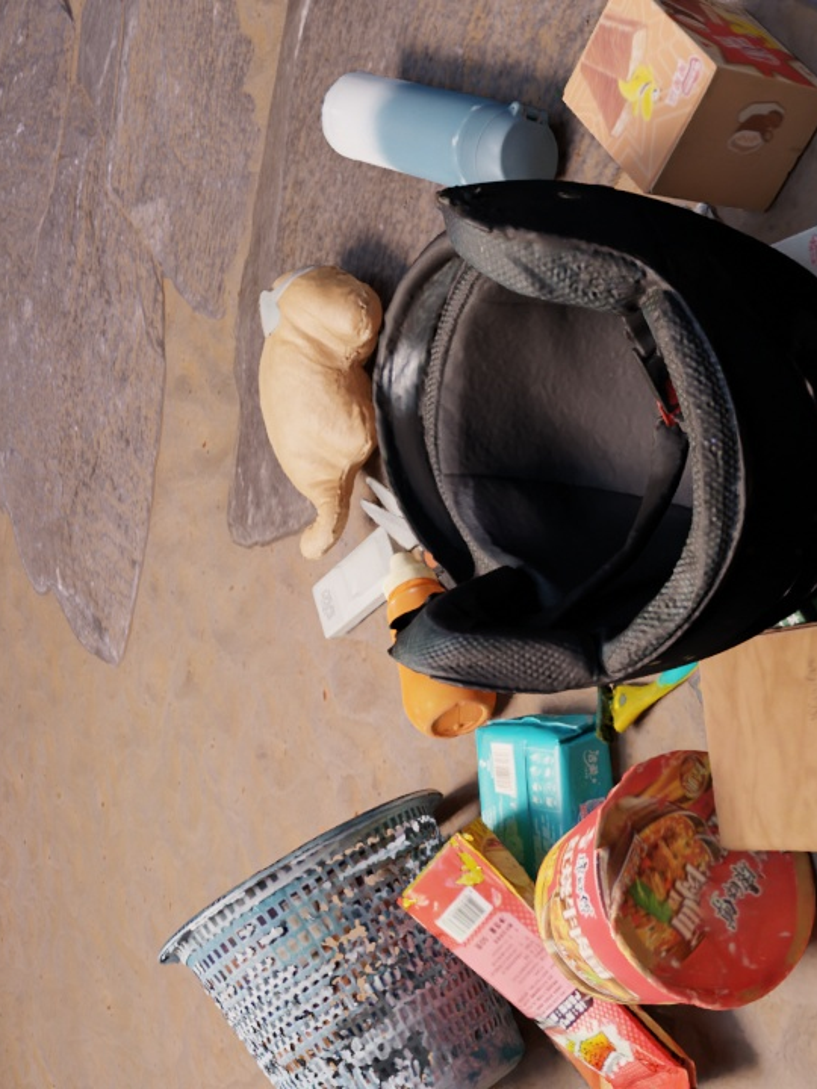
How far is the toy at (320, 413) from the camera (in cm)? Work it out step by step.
Edges: (326, 266), (309, 559)
Real span parallel to the image plane ≈ 23.0 cm
Span in the image = √((326 - 309)² + (559 - 266)²) = 293 px
Focal length ≈ 1390 px
Distance = focal length × real span / span in the image = 1390 × 23.0 / 293 = 109.1 cm
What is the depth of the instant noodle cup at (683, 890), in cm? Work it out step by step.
Edges: (588, 813), (769, 992)
Real span parallel to the image plane ≈ 14.4 cm
Span in the image = √((769 - 588)² + (992 - 813)²) = 255 px
Distance = focal length × real span / span in the image = 1390 × 14.4 / 255 = 78.5 cm
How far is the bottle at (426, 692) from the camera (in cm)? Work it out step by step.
Edges: (390, 560), (474, 730)
Real span parallel to the image plane ≈ 13.7 cm
Span in the image = √((474 - 390)² + (730 - 560)²) = 190 px
Distance = focal length × real span / span in the image = 1390 × 13.7 / 190 = 100.2 cm
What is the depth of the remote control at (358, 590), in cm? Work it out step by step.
Edges: (317, 614), (395, 547)
Real span parallel to the image plane ≈ 8.2 cm
Span in the image = √((395 - 317)² + (614 - 547)²) = 103 px
Distance = focal length × real span / span in the image = 1390 × 8.2 / 103 = 110.7 cm
